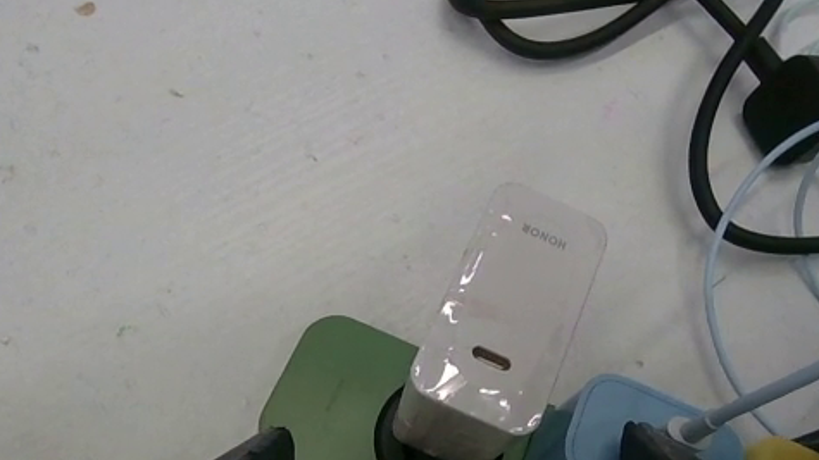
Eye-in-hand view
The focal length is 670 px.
<question>Reading the image from left to right, which do you come to first, the green power strip or the black plug?</question>
<answer>the green power strip</answer>
<question>Sliding the green power strip straight sideways in the image until it meets the white charger, which direction would it travel: right or left?</question>
<answer>right</answer>
<question>Someone behind the camera has a finger on the white charger. Should I tell them to slide it right or left to reach the black plug?</question>
<answer>right</answer>
<question>Looking from the bottom of the picture upward, is the black plug seen later than the white charger?</question>
<answer>yes</answer>
